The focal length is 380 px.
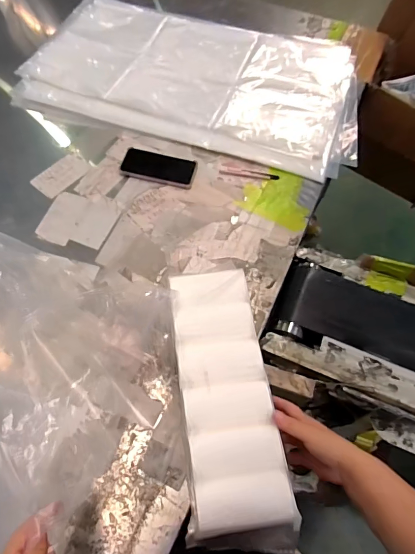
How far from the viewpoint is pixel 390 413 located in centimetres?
61.8

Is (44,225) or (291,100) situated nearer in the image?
(44,225)

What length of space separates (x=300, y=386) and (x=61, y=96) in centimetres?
86.5

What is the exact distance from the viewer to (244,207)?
0.819 m

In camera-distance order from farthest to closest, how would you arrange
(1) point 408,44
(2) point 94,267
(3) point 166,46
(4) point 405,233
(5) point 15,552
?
(4) point 405,233, (1) point 408,44, (3) point 166,46, (2) point 94,267, (5) point 15,552

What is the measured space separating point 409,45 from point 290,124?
52.8cm

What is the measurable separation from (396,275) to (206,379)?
0.439 meters

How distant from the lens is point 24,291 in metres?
0.677

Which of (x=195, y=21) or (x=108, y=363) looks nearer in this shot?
(x=108, y=363)

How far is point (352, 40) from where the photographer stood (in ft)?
3.639

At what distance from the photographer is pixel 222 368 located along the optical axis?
556 mm

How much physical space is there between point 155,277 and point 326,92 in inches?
26.53

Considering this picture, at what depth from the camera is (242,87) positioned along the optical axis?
3.270 feet

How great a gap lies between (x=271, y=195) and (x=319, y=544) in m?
1.074

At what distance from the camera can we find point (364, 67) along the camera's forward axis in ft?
3.578

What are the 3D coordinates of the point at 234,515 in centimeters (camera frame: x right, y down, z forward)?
(3.3, 30.0, 46.6)

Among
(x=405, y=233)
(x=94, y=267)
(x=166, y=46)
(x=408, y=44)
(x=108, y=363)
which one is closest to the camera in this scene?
(x=108, y=363)

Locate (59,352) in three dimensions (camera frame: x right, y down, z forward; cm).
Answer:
(-25.7, 13.0, 62.9)

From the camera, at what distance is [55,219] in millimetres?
774

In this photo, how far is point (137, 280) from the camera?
0.716m

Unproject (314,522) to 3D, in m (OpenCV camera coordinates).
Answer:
(0.328, 0.759, 1.164)

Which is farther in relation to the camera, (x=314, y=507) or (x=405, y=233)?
(x=405, y=233)

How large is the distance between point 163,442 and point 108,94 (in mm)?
817
